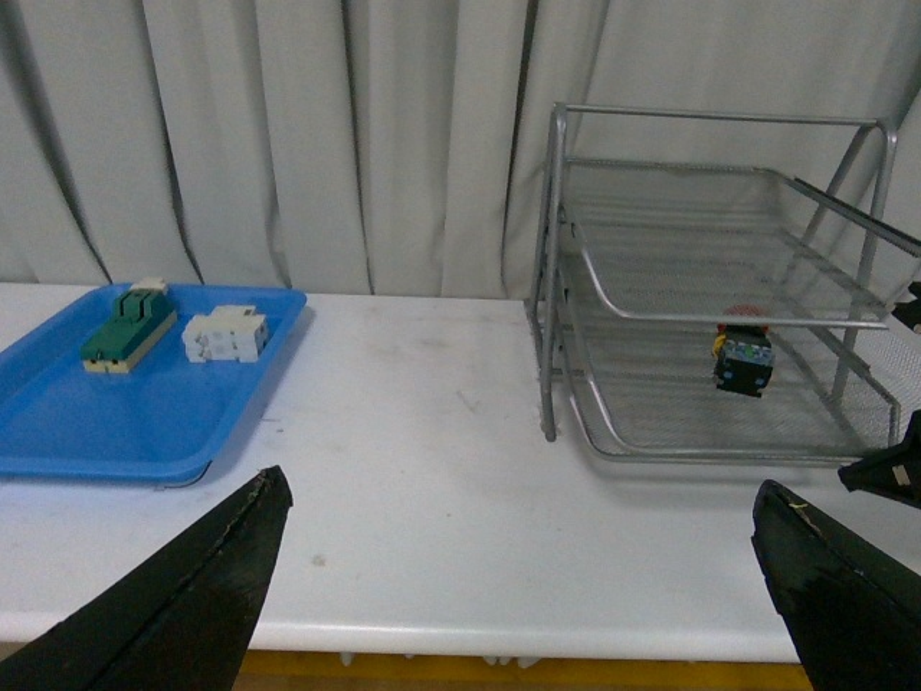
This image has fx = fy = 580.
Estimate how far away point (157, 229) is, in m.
0.69
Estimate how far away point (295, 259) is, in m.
0.71
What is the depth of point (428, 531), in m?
0.42
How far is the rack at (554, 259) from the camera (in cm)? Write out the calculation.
Actual span ≈ 34.0 cm
Opposite edges: (534, 278), (885, 296)
Span in the image = √((885 - 534)² + (296 - 278)²) = 351 px
Distance from the camera = focal length · actual span / span in the image = 580 · 34.0 / 351 = 56.2 cm
